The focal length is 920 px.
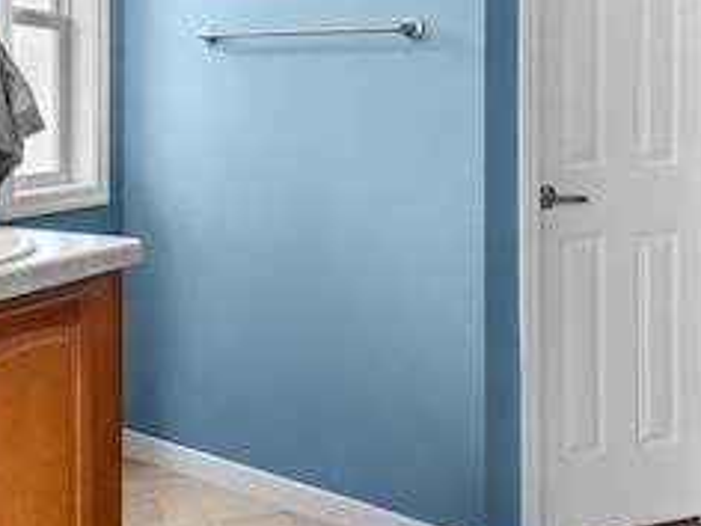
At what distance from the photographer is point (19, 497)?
5.47 ft

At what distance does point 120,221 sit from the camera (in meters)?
2.94

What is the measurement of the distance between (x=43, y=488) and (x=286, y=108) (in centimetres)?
130

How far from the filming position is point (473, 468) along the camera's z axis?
2490 mm

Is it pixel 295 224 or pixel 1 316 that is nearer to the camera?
pixel 1 316

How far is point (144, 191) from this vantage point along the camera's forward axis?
114 inches

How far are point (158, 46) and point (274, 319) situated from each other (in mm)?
925

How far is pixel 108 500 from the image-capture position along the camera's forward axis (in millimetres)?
1925

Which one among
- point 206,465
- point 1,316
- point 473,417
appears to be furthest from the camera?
point 206,465

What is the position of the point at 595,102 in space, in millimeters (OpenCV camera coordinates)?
(651, -442, 2534)

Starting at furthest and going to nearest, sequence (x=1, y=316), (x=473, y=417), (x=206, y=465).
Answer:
1. (x=206, y=465)
2. (x=473, y=417)
3. (x=1, y=316)

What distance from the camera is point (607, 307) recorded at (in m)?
2.63

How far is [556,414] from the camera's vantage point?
2.61 meters

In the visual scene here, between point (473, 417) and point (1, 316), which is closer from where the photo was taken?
point (1, 316)

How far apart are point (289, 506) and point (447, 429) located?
58 cm

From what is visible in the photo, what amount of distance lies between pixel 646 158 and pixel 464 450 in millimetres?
937

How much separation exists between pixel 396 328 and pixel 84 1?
137cm

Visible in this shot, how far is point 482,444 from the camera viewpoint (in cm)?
247

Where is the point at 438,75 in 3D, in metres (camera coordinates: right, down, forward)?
(0.22, -0.49, 2.39)

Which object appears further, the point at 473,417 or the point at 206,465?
the point at 206,465

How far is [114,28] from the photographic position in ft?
9.21

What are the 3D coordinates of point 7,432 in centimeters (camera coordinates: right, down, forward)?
(-61, 30, 162)

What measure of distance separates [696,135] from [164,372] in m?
1.75
